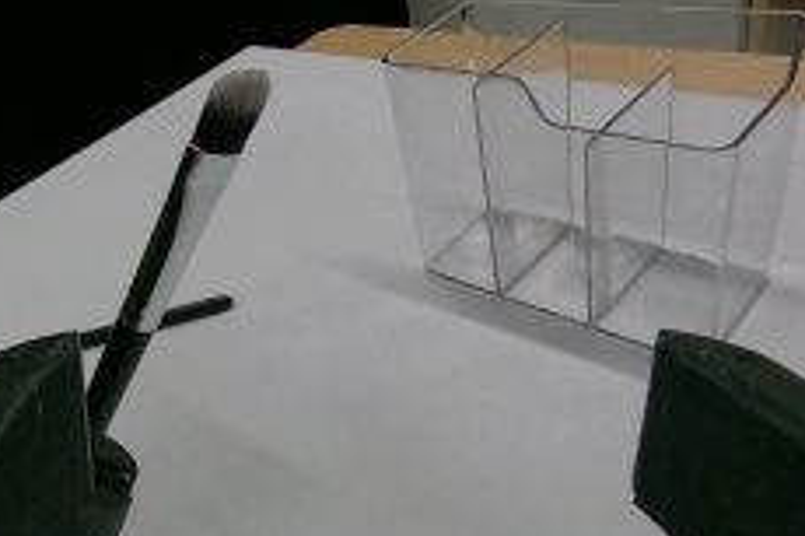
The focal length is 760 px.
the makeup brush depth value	11 cm.
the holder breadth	13 cm.
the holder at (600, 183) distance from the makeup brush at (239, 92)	18 cm.
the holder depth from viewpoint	25 cm.
